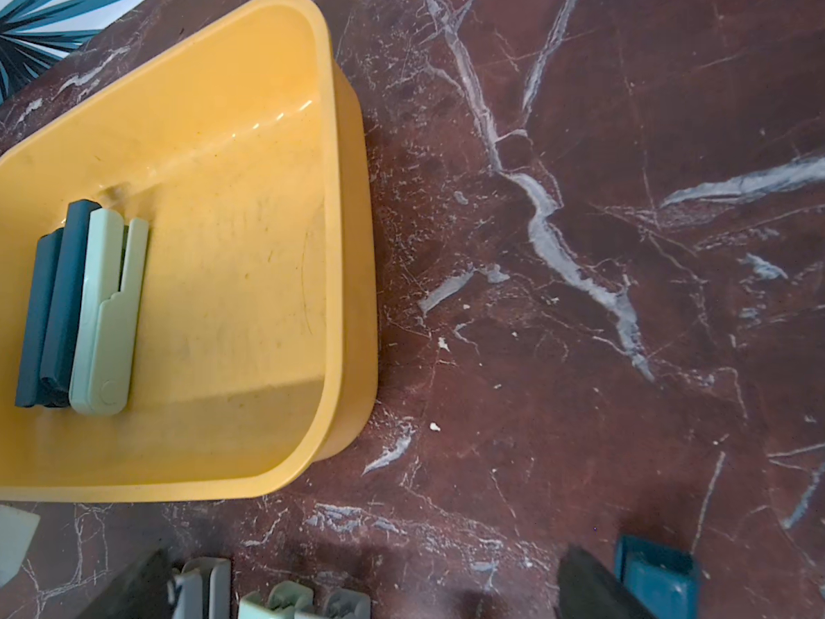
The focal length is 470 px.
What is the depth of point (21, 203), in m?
0.407
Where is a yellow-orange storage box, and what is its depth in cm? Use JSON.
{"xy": [239, 258], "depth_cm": 32.7}
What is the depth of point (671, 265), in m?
0.206
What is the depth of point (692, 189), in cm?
20.8
